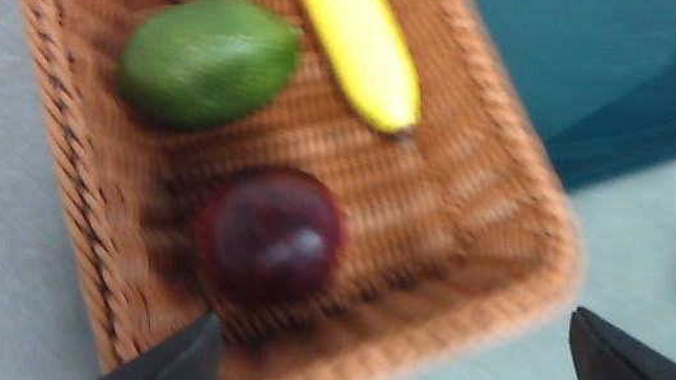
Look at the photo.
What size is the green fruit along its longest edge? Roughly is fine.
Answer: 85 mm.
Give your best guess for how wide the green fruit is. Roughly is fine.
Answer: 54 mm.
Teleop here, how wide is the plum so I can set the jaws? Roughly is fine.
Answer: 59 mm.
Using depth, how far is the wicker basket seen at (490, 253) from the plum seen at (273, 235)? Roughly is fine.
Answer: 108 mm.
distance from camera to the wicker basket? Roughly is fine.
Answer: 280 mm.
